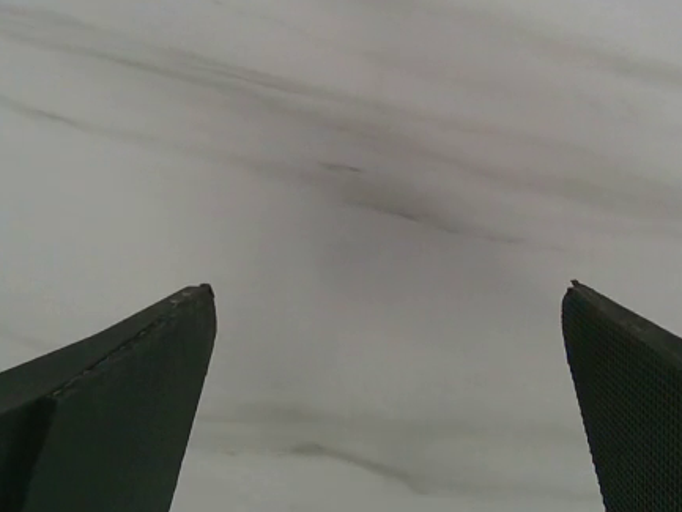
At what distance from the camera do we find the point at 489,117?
264 mm

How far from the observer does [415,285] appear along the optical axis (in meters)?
0.24

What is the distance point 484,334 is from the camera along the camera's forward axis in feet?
0.78

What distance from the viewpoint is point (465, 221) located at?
25.0 cm

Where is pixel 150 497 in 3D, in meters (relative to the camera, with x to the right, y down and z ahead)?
(-0.035, 0.045, 0.120)

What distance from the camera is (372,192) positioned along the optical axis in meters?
0.25

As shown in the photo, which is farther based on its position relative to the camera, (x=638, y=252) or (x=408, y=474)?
(x=638, y=252)

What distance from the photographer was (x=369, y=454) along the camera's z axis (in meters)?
0.22

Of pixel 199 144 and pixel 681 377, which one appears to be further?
pixel 199 144

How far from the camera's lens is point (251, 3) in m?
0.27

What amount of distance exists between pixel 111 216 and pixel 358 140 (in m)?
0.10

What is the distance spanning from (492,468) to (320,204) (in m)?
0.12

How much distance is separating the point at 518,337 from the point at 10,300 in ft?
0.62

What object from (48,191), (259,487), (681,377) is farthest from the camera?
(48,191)

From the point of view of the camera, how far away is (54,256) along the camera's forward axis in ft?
0.77

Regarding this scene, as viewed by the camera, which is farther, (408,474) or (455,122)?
(455,122)

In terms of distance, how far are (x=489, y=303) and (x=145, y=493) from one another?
0.16 m

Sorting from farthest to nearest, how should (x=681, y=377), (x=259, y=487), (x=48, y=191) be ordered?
(x=48, y=191), (x=259, y=487), (x=681, y=377)

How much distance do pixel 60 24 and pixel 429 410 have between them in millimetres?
218

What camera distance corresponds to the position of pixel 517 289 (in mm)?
244

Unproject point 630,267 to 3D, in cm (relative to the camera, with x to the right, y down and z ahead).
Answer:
(12.1, 0.5, 25.0)

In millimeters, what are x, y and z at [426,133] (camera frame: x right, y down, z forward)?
(37, -53, 260)

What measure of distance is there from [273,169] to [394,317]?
3.02 inches
